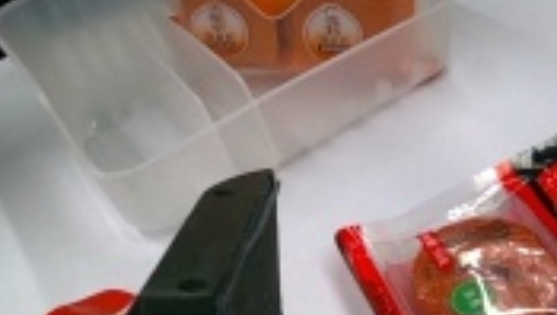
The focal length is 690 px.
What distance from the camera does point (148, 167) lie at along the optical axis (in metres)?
0.334

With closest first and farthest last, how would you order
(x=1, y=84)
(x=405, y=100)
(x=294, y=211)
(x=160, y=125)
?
1. (x=294, y=211)
2. (x=405, y=100)
3. (x=160, y=125)
4. (x=1, y=84)

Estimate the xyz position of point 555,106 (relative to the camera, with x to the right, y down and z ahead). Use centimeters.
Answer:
(15.4, -2.8, 36.8)

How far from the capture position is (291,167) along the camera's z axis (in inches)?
15.14

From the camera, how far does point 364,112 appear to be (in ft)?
1.296

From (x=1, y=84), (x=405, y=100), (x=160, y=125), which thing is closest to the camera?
(x=405, y=100)

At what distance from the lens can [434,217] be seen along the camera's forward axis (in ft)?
1.028

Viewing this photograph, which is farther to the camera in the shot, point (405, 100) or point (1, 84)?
point (1, 84)

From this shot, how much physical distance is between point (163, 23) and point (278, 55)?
7.8 cm

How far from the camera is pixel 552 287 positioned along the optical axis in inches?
10.20

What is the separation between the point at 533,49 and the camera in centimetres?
41.4

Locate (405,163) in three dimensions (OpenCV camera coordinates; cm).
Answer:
(6.9, 0.3, 36.5)

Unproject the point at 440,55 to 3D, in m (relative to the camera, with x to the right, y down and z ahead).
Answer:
(0.097, -0.060, 0.403)

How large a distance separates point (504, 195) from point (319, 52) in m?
0.153

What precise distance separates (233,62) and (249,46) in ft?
0.049

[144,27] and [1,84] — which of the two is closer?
[144,27]

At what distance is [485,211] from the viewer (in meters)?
0.306

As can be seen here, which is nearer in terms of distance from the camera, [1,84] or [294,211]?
[294,211]

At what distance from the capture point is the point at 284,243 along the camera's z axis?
0.343m

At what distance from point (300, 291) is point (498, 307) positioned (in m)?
0.095

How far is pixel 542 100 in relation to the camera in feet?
1.232

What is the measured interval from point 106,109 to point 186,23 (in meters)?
0.079

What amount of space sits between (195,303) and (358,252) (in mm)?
241
